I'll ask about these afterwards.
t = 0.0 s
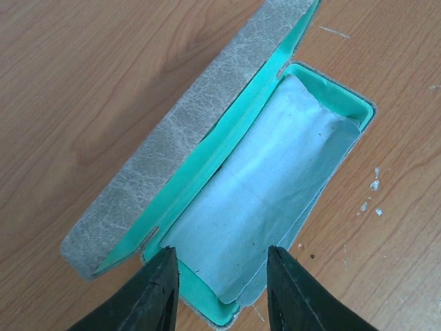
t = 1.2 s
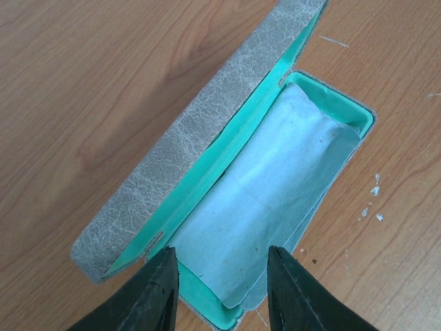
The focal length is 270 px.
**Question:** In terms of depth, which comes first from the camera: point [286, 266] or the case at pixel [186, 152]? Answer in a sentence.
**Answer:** Point [286, 266] is closer.

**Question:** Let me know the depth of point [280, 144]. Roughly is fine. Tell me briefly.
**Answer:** Roughly 0.18 m from the viewpoint.

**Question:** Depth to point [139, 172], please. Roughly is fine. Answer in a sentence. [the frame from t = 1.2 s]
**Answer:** The depth is 0.10 m.

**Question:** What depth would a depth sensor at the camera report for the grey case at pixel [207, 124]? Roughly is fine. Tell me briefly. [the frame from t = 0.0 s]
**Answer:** Estimated at 0.10 m.

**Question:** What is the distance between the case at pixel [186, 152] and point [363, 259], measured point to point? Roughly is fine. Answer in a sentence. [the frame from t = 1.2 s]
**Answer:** I get 0.13 m.

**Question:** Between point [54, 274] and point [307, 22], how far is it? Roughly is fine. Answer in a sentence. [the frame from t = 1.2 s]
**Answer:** I'd say 0.21 m.

